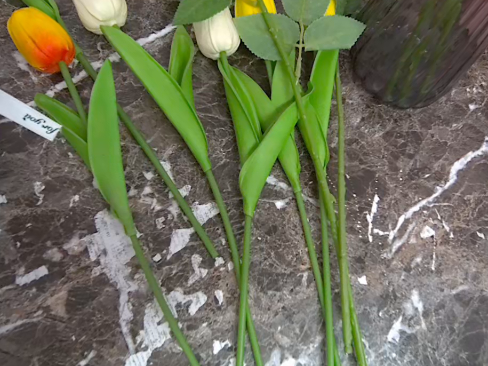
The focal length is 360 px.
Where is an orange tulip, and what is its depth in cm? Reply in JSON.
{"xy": [41, 39], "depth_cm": 24.2}
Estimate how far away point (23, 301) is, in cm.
22.4
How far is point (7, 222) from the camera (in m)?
0.234
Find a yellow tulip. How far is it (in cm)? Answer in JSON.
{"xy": [247, 7], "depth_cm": 28.5}
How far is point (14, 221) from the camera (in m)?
0.235
